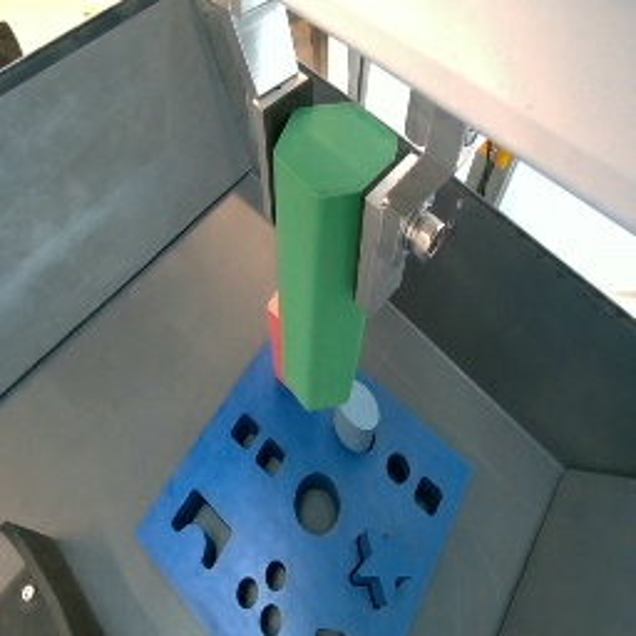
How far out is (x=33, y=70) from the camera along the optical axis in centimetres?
45.3

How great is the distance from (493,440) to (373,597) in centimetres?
20.6

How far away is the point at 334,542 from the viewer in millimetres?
350

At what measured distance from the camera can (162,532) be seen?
35.1 centimetres

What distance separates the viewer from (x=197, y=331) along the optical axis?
0.490m

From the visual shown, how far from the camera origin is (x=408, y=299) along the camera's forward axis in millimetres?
489

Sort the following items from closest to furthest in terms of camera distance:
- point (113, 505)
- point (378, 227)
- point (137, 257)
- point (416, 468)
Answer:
1. point (378, 227)
2. point (416, 468)
3. point (113, 505)
4. point (137, 257)

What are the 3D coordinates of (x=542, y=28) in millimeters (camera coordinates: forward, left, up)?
(57, -34, 32)

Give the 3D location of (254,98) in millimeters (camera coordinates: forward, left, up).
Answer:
(127, 18, 54)

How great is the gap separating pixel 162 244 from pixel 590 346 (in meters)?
0.506

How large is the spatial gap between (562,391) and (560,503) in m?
0.090

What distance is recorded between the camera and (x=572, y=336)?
366 mm

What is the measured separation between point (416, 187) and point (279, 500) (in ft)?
1.006

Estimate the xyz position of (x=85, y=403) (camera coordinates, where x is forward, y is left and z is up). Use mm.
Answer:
(451, 264, -75)

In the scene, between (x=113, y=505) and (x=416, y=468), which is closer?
(x=416, y=468)

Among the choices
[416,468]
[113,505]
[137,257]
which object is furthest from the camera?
[137,257]

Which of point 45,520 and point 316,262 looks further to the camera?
point 45,520

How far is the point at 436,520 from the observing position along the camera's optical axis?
1.179 feet

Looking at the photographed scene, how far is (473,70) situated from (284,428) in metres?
0.350

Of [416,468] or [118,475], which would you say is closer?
[416,468]

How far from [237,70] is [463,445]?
18.65 inches

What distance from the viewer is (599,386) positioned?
1.192 ft

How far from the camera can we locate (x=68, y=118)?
471 mm
